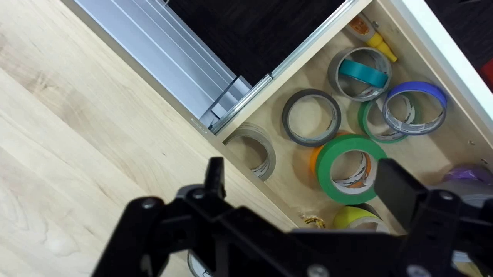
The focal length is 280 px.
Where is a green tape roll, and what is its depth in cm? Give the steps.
Location: (348, 142)
Edges: (340, 202), (357, 134)
Size in the image = sqrt((357 - 340)^2 + (202 - 134)^2) = 70 px
True size ≈ 11.9 cm
Depth = focal length * true size / size in the image = 280 * 11.9 / 70 = 47.6 cm
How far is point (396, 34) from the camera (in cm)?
39.4
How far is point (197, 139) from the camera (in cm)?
34.4
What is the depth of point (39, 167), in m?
0.36
